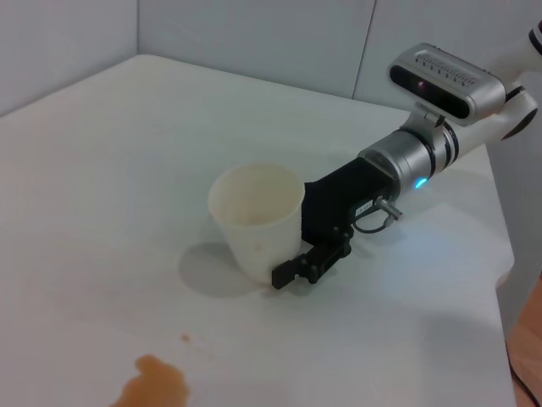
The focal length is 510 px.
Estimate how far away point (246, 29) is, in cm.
85.9
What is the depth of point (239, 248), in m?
0.401
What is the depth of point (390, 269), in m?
0.470
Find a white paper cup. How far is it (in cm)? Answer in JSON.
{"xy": [255, 198], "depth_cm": 42.5}
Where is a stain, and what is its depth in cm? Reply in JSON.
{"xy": [158, 386], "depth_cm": 32.6}
